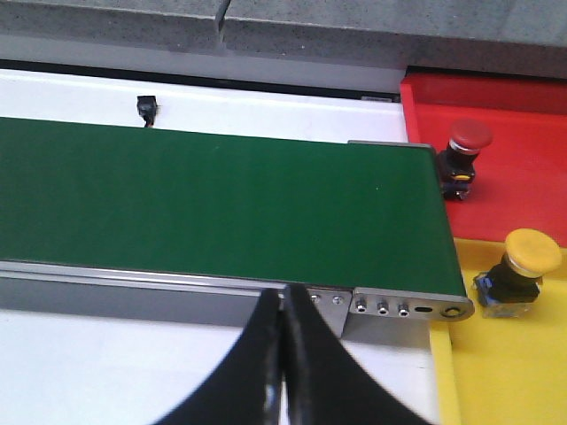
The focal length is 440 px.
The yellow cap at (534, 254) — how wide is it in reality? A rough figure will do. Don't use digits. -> thirty-six millimetres
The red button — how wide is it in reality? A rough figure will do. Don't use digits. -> thirty-four millimetres
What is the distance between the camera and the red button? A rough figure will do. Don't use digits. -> three hundred ninety-three millimetres
